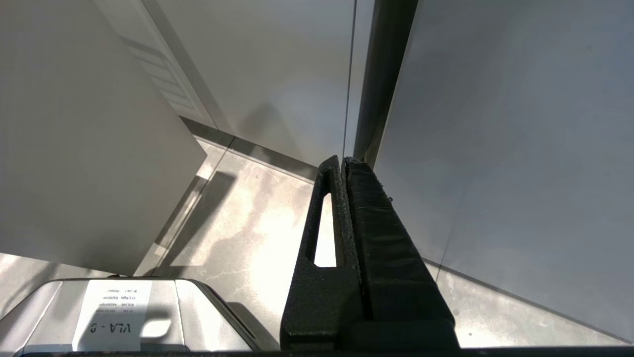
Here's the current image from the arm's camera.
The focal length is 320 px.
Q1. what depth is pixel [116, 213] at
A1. 54.4 cm

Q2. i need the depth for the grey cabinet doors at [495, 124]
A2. 26.3 cm

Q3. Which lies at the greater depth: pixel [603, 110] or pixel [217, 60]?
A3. Pixel [217, 60]

